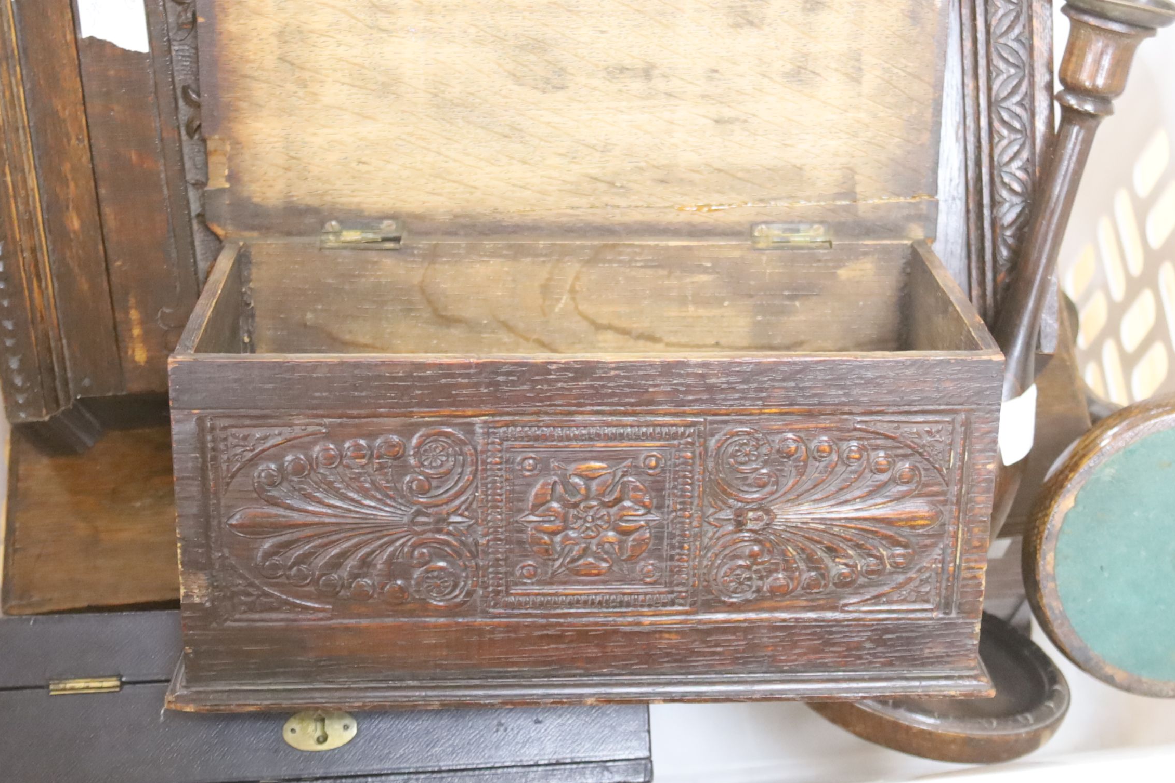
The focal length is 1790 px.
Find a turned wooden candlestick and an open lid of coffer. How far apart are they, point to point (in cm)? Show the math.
Turned wooden candlestick: at (1017, 334), depth: about 71.6 cm
Open lid of coffer: at (568, 54), depth: about 69.9 cm
Offset across the image: about 21.0 cm
Depth offset = 71.6 - 69.9 = 1.7 cm
Straight-line distance = sqrt(offset across the image^2 + depth offset^2) = sqrt(21.0^2 + 1.7^2) = 21.1 cm
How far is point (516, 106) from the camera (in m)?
0.70
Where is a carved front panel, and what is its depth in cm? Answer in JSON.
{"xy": [586, 514], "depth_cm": 61.9}
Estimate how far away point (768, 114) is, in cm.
70.9
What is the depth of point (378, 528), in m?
0.62
